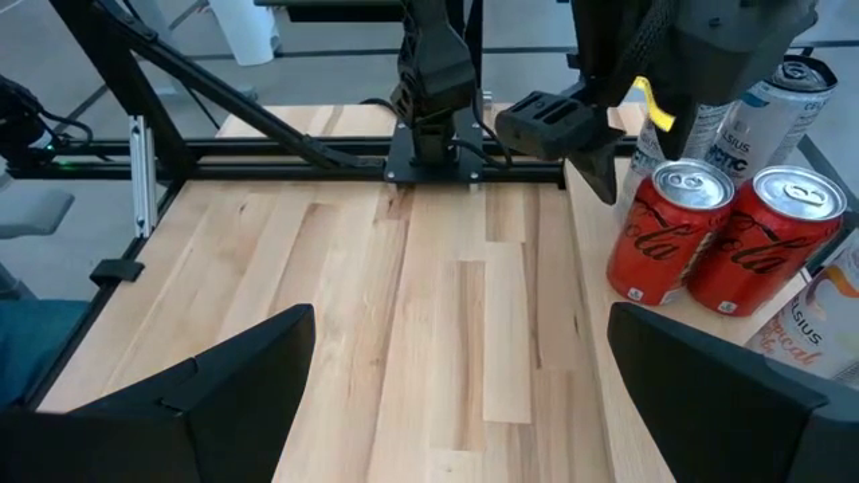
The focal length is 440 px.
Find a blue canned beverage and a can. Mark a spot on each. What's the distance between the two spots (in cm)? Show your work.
Blue canned beverage: at (773, 113), depth ≈ 33.5 cm
Can: at (792, 203), depth ≈ 29.2 cm
Offset across the image ≈ 7.7 cm
Depth offset = 33.5 − 29.2 = 4.3 cm
Total distance = √(offset across the image² + depth offset²) = √(7.7² + 4.3²) = 8.8 cm
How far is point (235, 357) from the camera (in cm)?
7.4
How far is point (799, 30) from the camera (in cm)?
20.6
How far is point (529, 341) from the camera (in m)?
0.425
